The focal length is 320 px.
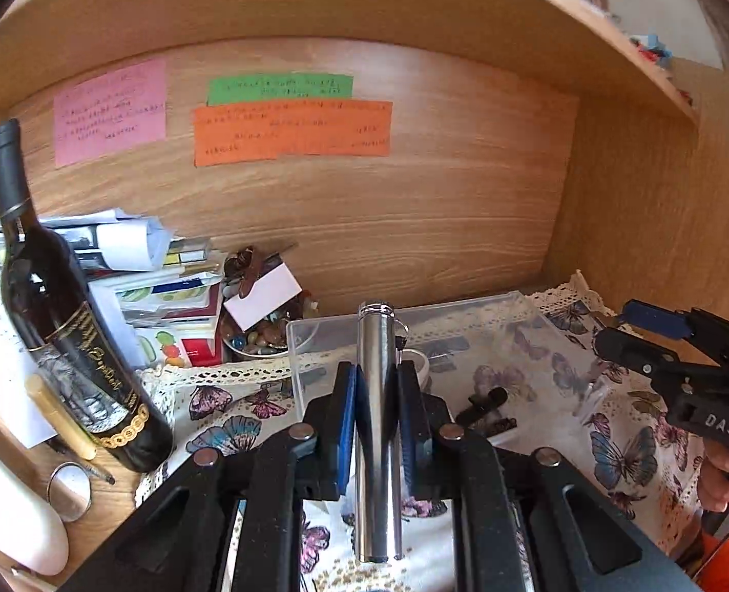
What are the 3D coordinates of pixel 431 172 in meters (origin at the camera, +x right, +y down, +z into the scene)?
(0.079, -0.149, 0.352)

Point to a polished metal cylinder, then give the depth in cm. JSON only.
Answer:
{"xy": [375, 422], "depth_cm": 10.3}

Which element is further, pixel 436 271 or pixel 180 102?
pixel 436 271

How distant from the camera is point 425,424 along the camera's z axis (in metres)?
0.08

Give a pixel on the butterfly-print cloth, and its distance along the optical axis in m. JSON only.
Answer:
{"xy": [622, 422], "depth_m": 0.243}

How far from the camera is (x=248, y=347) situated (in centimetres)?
28.6

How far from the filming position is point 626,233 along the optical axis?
12.72 inches

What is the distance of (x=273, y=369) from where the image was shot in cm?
28.5

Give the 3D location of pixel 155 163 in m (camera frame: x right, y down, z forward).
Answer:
(-0.213, -0.132, 0.246)

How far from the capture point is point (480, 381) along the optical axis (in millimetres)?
316

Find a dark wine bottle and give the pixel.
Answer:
(65, 319)

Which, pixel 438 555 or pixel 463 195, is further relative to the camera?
pixel 463 195

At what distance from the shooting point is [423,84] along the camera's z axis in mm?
287

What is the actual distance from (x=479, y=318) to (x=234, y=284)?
0.30 meters

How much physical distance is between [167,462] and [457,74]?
1.612 ft

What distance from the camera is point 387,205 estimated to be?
14.17 inches

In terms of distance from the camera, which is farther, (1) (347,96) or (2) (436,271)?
(2) (436,271)

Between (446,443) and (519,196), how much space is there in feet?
1.44

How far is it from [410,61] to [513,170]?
212mm

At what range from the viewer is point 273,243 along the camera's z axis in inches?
13.38
